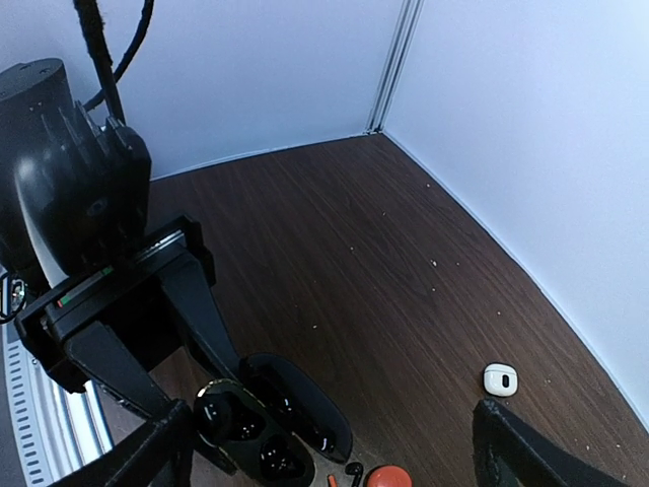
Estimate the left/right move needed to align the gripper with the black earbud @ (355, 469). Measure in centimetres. Maybe 2.7 centimetres right.
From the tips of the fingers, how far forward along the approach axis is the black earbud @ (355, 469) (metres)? 0.131 metres.
